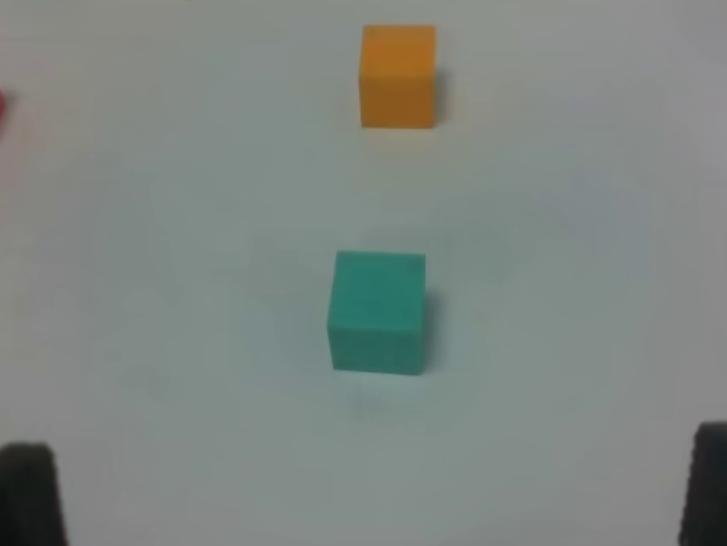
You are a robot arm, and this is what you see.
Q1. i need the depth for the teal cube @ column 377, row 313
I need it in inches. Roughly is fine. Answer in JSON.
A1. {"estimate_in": 15}

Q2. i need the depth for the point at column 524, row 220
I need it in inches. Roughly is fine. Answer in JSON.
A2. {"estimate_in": 17}

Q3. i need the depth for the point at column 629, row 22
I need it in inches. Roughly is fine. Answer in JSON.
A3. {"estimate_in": 21}

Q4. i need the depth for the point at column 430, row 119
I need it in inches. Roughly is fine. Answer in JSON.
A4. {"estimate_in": 19}

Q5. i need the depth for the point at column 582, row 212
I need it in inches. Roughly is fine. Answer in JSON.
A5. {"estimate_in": 17}

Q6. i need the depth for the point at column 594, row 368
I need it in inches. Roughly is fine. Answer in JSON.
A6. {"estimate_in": 15}

